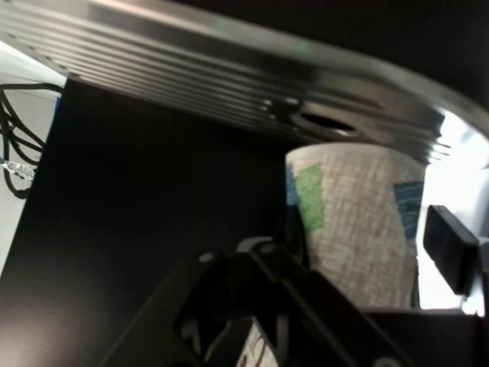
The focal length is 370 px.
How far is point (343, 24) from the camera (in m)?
0.082
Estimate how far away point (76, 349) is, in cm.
19.8
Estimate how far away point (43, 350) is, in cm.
19.8
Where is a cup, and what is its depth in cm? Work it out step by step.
Pixel: (353, 199)
Endpoints: (286, 221), (416, 228)
Size in the image = √((416 − 286)² + (228 − 221)²) = 130 px
Physical size ≈ 5.3 cm
Depth = focal length × physical size ÷ size in the image = 370 × 5.3 ÷ 130 = 15.1 cm
